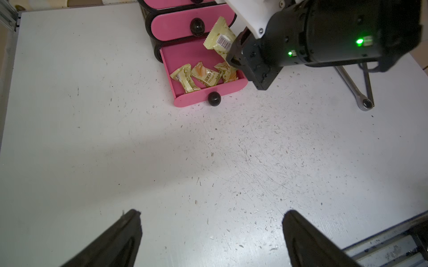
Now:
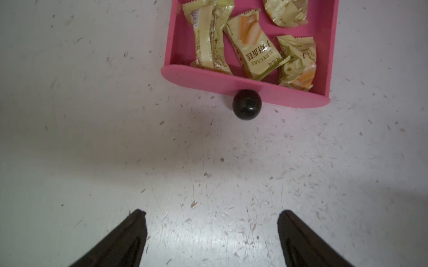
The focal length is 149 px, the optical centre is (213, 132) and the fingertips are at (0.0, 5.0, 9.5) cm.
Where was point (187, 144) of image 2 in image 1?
[197, 130]
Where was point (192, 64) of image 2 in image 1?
[185, 93]
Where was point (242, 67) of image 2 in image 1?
[205, 85]
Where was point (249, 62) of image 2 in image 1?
[207, 82]
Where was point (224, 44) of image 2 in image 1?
[193, 81]
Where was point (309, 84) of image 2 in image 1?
[236, 77]
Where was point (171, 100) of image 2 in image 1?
[181, 115]
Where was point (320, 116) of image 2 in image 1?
[253, 88]
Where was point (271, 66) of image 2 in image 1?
[217, 79]
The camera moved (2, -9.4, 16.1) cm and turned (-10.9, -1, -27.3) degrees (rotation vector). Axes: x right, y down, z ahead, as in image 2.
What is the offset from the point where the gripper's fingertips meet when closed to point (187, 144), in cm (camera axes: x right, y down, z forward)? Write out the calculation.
Same point in image 1: (197, 130)
Lens distortion: small
Without the rotation = (197, 130) rotated by (10.9, 1, 27.3) degrees = (209, 96)
Shift in y = 96 - 144 = -48 px
Pixels from centre = 96 - 132 = -36 px
Depth = (focal length * move down - pixels from centre * move ahead) / shift = (149 * (-9.4) - (-36) * 16.1) / (-48) = (-1400.6 - (-579.6)) / (-48) = -821 / (-48) = 17.1 cm
Right of the camera = (x - centre x) * depth / focal length = (187 - 213) * 17.1 / 149 = -3.0 cm
Down from the camera = (y - centre y) * depth / focal length = (144 - 132) * 17.1 / 149 = 1.4 cm
From the fingertips = (right, down, depth) - fingertips = (-3.0, 1.4, 17.1) - (0.0, 5.0, 9.5) = (-3.0, -3.6, 7.6) cm
Is that point where the fingertips would close? no
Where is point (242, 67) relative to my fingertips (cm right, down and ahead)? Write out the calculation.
Same point in image 1: (205, 85)
Lens distortion: small, but non-square pixels can throw off triangulation
Depth by eye ≈ 17.4 cm
Right of the camera ≈ 3.4 cm
Down from the camera ≈ -7.2 cm
From the fingertips = (right, down, depth) - fingertips = (3.4, -7.2, 17.4) - (0.0, 5.0, 9.5) = (3.4, -12.2, 7.9) cm
Is that point where the fingertips would close? no
